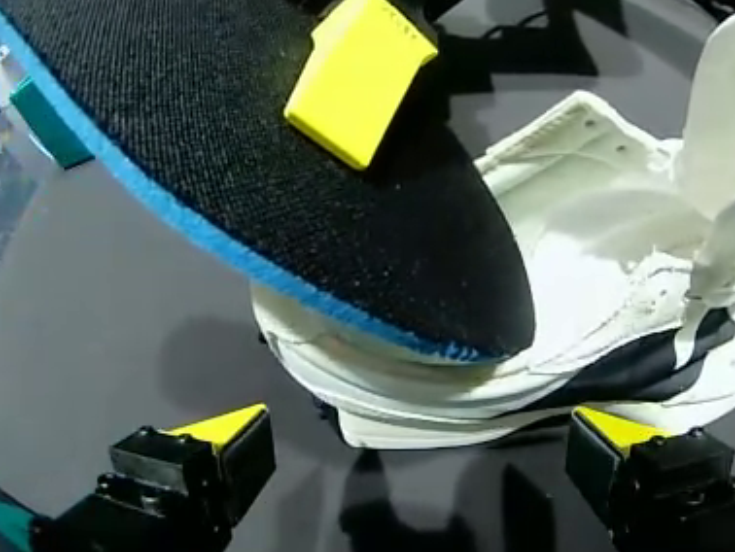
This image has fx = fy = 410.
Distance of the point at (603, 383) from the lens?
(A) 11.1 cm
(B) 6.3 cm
A

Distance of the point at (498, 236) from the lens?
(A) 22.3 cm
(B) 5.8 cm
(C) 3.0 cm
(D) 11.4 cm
D

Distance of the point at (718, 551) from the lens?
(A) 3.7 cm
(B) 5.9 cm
A

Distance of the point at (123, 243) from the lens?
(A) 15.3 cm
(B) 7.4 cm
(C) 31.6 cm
C

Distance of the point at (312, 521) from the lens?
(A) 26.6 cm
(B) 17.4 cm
B

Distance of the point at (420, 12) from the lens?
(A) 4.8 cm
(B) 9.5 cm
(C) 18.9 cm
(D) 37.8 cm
B

